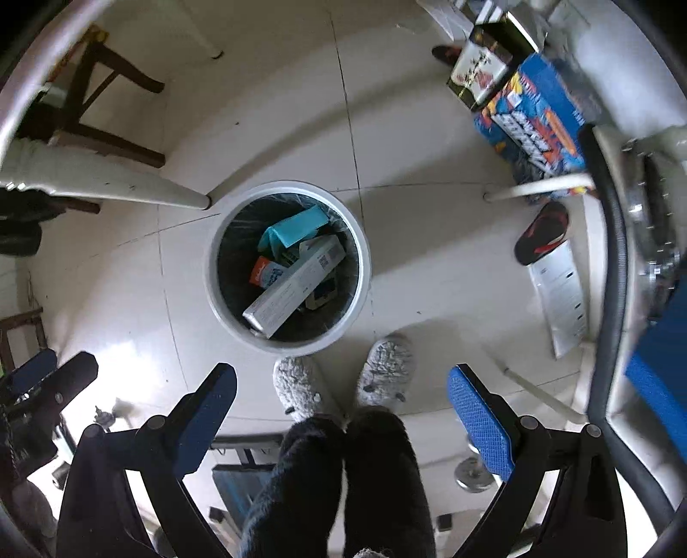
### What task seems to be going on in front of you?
Throwing away rubbish

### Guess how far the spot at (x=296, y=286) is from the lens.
39.4 cm

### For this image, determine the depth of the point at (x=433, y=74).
51.4 cm

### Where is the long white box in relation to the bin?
The long white box is inside the bin, resting on top of other items.

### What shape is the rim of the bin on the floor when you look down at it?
The rim of the bin is round.

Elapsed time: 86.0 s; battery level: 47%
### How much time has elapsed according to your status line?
86.0 s

